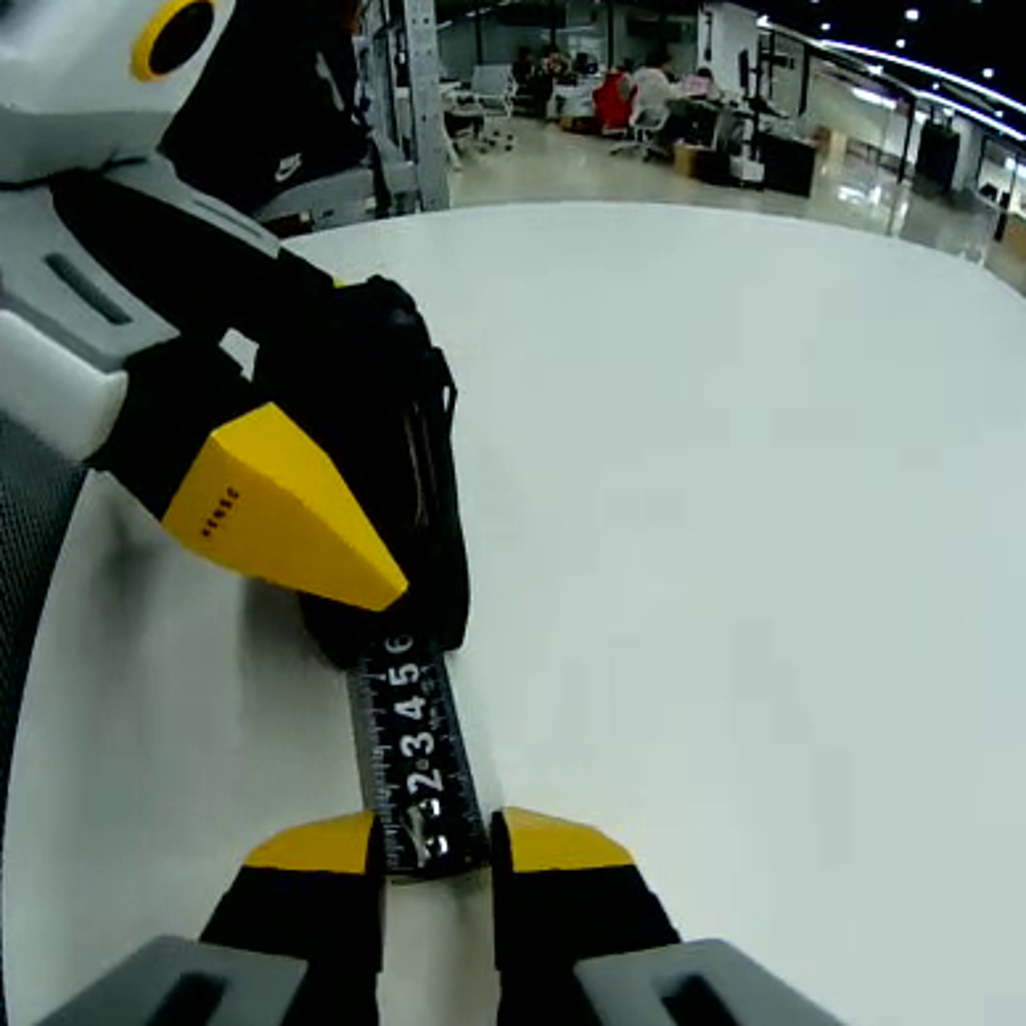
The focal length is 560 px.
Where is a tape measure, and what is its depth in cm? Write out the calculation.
Pixel: (419, 781)
Endpoints: (363, 771), (463, 745)
Size in pixels = √((463 − 363)² + (771 − 745)²) = 103 px
True size ≈ 2.4 cm
Depth = focal length × true size / size in pixels = 560 × 2.4 / 103 = 13.0 cm
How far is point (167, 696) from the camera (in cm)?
15.6
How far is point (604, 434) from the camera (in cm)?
22.1
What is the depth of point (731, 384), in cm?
24.3
